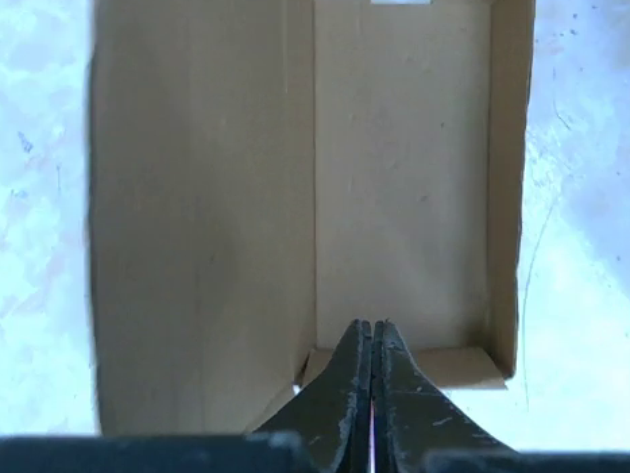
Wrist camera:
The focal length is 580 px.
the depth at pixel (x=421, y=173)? 28.7 cm
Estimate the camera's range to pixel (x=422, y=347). 29.1 cm
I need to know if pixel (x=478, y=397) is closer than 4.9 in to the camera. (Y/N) N
